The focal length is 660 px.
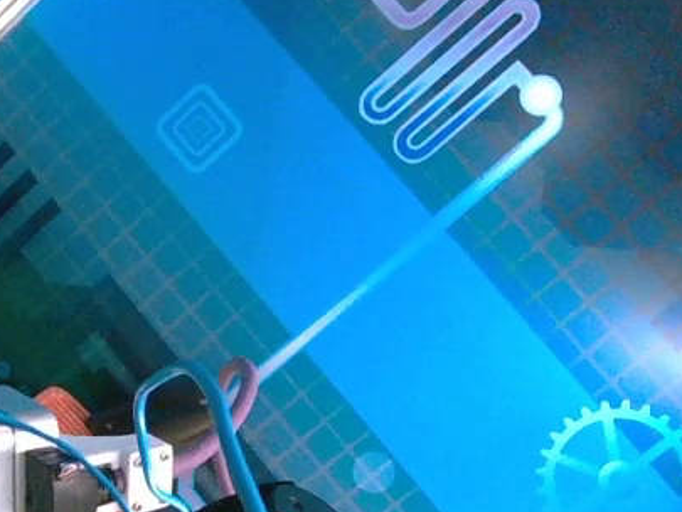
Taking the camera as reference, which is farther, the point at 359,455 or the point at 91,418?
the point at 359,455

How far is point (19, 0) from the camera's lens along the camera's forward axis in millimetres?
708

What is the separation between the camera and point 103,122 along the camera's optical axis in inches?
27.99

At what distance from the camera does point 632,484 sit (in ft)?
2.154

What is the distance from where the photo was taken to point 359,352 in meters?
0.678

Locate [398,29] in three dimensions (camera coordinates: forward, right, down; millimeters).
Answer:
(701, 56, -230)

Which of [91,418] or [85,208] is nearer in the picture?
[91,418]

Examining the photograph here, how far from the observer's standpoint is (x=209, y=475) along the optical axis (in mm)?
670

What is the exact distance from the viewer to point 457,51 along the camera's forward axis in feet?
2.282

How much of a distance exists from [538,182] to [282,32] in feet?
1.000

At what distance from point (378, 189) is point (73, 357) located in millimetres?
376

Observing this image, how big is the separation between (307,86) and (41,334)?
0.395m

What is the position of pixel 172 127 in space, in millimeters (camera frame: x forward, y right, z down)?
(706, -182, -138)

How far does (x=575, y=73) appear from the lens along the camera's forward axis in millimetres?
688

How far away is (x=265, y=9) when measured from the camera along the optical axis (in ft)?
2.328

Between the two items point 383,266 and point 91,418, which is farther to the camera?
point 383,266

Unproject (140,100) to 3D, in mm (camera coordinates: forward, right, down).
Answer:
(710, -219, -169)

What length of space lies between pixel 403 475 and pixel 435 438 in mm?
50

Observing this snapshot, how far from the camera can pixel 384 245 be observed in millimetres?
685

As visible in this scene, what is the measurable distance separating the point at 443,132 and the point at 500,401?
0.278m

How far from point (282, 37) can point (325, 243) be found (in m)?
0.221
